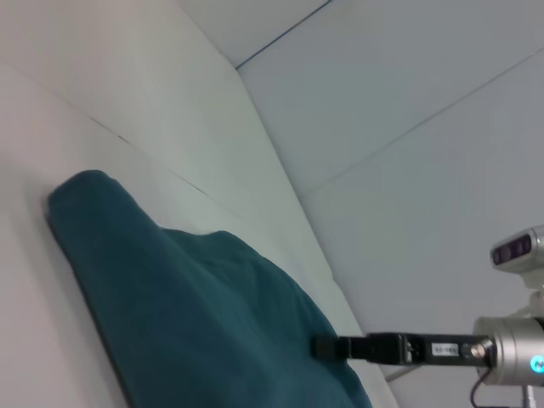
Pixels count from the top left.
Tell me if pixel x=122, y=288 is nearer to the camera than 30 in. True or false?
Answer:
True
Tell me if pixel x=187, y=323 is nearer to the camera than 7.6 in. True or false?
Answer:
False
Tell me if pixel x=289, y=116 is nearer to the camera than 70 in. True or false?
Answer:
True
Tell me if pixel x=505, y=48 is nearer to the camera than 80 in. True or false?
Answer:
True
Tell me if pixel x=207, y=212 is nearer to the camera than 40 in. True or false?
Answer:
True
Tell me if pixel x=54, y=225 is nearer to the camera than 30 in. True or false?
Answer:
True
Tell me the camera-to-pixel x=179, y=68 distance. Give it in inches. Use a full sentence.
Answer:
From where the picture was taken, pixel x=179, y=68 is about 30.1 in away.
